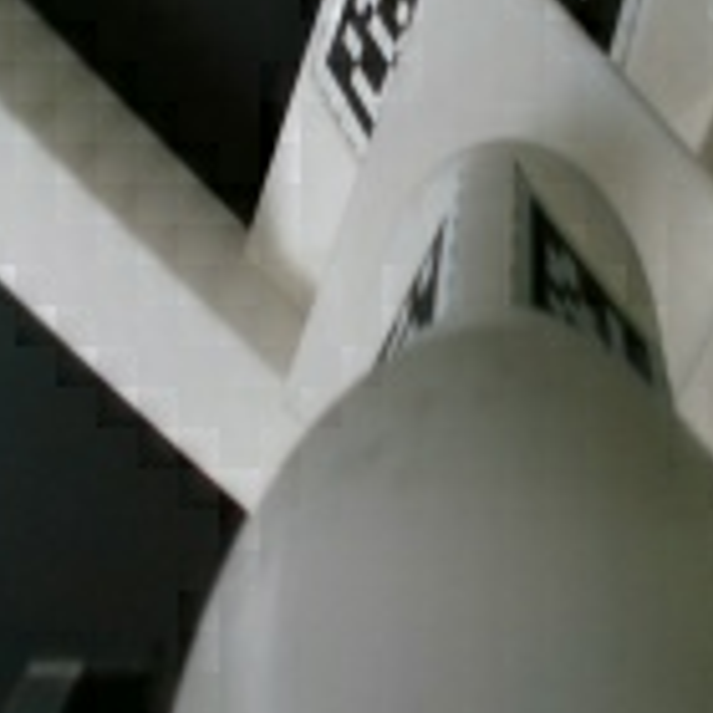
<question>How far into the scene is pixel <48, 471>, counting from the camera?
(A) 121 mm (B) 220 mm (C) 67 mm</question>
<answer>B</answer>
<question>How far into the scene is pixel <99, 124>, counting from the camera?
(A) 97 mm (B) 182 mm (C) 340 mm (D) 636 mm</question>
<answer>B</answer>
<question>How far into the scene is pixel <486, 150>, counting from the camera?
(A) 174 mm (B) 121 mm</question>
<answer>B</answer>
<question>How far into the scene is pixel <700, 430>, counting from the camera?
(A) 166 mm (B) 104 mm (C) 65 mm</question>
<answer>A</answer>
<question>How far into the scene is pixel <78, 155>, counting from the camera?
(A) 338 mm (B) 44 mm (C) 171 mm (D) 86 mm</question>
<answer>C</answer>
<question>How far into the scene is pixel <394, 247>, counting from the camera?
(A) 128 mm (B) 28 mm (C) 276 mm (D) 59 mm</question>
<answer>A</answer>
